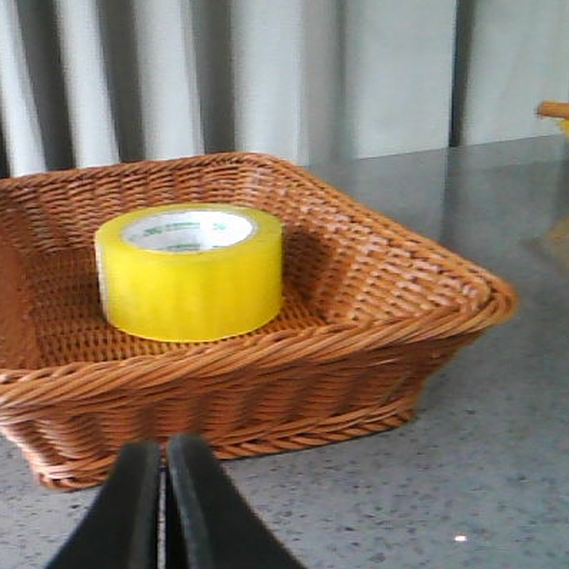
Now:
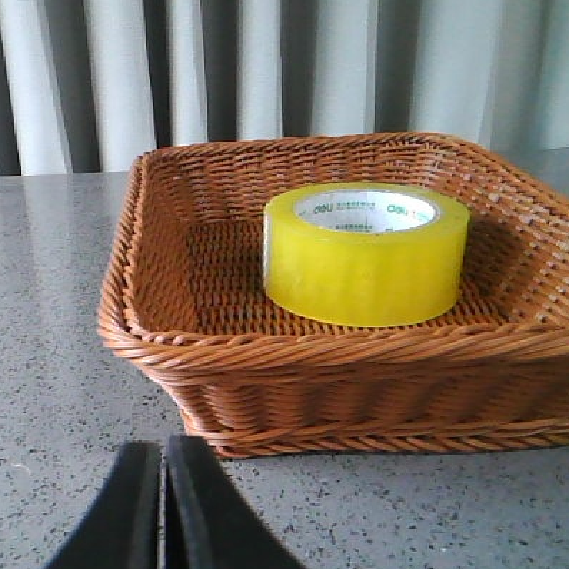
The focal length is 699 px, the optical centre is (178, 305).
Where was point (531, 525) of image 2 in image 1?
[355, 511]
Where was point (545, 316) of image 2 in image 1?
[355, 315]
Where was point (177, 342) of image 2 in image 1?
[2, 380]
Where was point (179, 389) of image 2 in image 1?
[12, 427]
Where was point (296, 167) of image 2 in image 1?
[128, 192]
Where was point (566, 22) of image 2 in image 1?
[363, 39]
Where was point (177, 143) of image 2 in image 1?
[14, 172]
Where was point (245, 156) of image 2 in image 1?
[77, 184]
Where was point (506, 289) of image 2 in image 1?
[322, 293]
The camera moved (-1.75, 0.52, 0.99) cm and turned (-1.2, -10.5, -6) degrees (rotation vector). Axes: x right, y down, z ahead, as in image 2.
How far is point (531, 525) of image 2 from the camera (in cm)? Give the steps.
Same point in image 1: (355, 511)
Lens distortion: small
Without the rotation = (355, 511) rotated by (1.2, 10.5, 6) degrees = (474, 533)
Shift in x = 474 - 531 = -57 px
Pixels from centre = 474 - 178 = 296 px
Depth = (focal length · move right - pixels from centre · move ahead) / shift = (699 · (-1.75) - 296 · 0.99) / (-57) = (-1223.25 - 293.04) / (-57) = -1516.29 / (-57) = 26.6 cm
